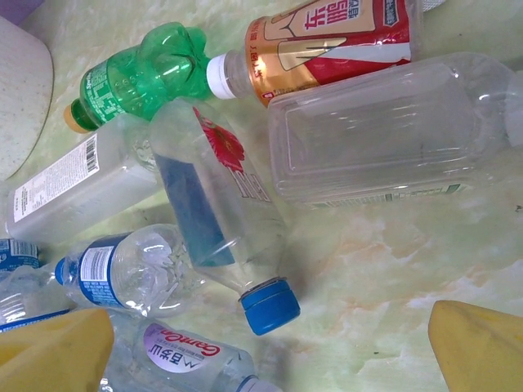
If this image were projected onto a thin screen and watched from in front of the screen, would the red-labelled bottle near (327, 37) appear to the right or left of the red flower label near (221, 142)?
right

Camera's view: is rightward or leftward the way to push the red-labelled bottle near (327, 37) so it ends up touching the red flower label near (221, 142)?
leftward

